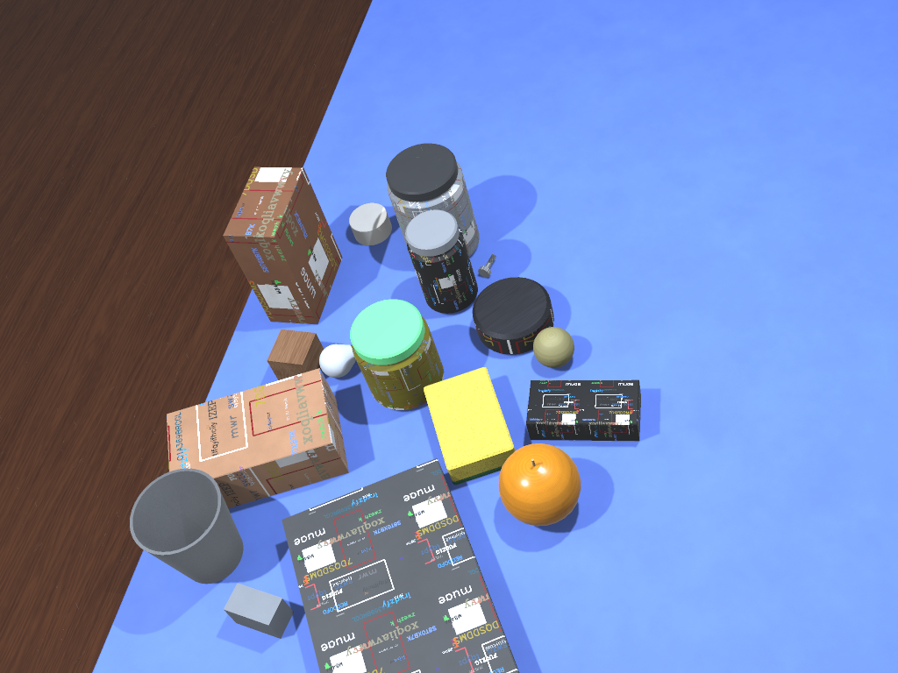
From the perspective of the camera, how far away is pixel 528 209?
4.117 feet

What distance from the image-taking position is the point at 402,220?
46.17 inches

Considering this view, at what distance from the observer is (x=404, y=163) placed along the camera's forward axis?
45.62 inches

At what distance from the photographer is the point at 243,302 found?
7.504ft

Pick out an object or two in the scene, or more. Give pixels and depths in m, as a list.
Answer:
- bulb (337, 360): 1.135 m
- ball (553, 347): 1.078 m

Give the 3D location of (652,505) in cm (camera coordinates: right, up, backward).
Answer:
(19.1, -15.8, -99.3)

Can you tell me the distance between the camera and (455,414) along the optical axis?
106.0 centimetres

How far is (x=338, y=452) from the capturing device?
1.054 metres

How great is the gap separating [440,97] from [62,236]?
4.788ft

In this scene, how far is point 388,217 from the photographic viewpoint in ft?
4.160

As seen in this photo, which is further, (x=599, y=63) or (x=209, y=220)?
(x=209, y=220)

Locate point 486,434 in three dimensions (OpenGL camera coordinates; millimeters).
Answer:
(37, -96, -1039)

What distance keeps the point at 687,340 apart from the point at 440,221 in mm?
285

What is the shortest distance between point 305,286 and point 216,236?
1323 mm

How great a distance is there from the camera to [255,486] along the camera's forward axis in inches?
42.03

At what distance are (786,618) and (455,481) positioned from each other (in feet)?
1.082

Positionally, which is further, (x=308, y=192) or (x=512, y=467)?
(x=308, y=192)

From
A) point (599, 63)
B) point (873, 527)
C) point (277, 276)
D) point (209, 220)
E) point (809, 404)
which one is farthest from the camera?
point (209, 220)
